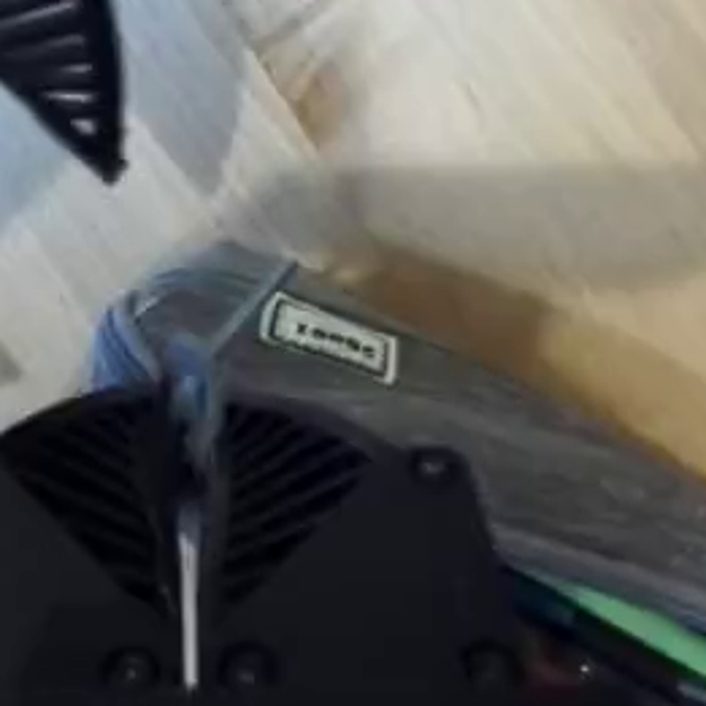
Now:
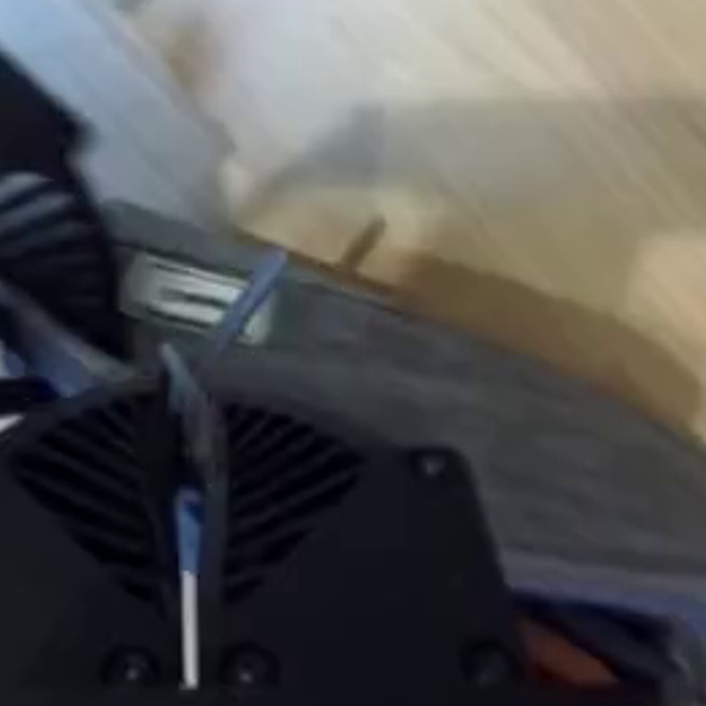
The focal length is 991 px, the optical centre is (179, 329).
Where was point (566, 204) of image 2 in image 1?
[674, 300]
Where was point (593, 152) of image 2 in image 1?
out of view
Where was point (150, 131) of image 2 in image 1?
[265, 173]
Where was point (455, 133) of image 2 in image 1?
[574, 217]
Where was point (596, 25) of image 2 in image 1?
out of view
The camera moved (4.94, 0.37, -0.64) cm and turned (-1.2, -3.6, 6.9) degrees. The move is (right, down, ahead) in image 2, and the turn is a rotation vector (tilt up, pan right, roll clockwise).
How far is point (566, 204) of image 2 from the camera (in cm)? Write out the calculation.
Same point in image 1: (674, 300)
Lens distortion: small
With the camera's turn undone = (674, 300) rotated by (1.2, 3.6, -6.9) degrees = (746, 213)
Shift in x = 746 − 566 = 180 px
Pixels from centre = 746 − 179 = 567 px
Depth = (focal length × move right − pixels from centre × move ahead) ÷ shift = (991 × 4.94 − 567 × (-0.64)) ÷ 180 = (4895.54 − (-362.88)) ÷ 180 = 5258.42 ÷ 180 = 29.2 cm
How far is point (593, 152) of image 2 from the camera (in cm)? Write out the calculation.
Same point in image 1: out of view, so can't triangulate
Depth by eye ≈ 28.8 cm
